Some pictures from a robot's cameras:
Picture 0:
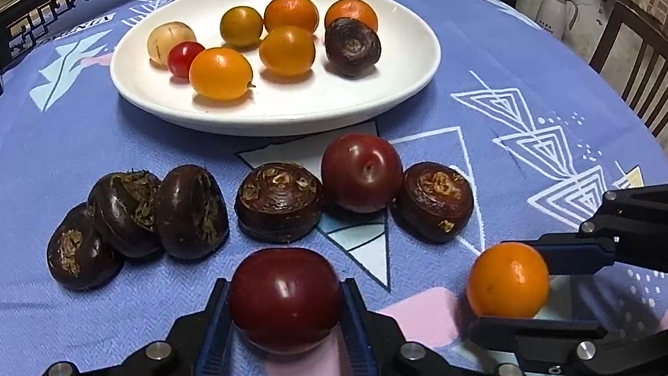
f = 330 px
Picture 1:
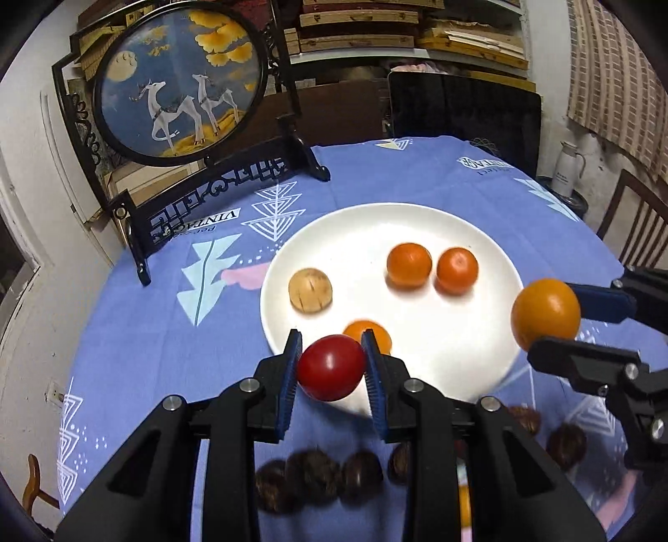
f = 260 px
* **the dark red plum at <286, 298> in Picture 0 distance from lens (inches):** 4
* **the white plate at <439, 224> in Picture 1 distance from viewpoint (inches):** 11
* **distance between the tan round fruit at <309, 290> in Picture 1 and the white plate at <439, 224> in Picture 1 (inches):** 7
